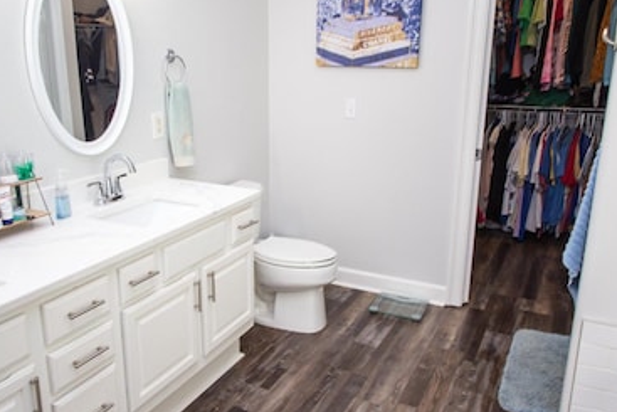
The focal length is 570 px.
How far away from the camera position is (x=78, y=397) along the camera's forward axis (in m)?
1.71

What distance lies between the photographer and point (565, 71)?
4.20 meters

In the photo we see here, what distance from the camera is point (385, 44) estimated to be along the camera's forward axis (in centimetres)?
325

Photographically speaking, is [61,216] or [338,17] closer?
[61,216]

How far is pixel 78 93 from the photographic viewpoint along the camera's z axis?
87.9 inches

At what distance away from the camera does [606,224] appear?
1811mm

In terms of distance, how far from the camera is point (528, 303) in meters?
3.51

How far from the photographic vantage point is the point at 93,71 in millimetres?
2302

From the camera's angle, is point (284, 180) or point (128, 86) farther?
point (284, 180)

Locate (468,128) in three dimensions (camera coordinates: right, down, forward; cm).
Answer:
(85, -42, 318)

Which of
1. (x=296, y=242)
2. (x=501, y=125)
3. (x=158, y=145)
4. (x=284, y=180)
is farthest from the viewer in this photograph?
(x=501, y=125)

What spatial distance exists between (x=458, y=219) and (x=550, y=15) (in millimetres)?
1819

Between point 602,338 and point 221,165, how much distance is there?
2.04 m

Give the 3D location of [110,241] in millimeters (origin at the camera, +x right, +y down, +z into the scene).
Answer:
(-673, 119, 1887)

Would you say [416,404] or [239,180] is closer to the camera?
[416,404]

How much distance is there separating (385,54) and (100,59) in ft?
5.28

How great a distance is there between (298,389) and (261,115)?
1738 mm

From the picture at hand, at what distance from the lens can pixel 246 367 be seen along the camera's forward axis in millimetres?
2713

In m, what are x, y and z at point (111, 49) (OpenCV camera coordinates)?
(-0.84, -0.66, 2.37)

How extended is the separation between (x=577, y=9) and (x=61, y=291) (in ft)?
12.7

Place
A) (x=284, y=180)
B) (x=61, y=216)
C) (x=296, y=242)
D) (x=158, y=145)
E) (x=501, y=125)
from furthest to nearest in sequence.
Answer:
(x=501, y=125) > (x=284, y=180) > (x=296, y=242) > (x=158, y=145) > (x=61, y=216)

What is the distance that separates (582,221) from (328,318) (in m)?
1.63

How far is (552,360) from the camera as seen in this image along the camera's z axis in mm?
2843
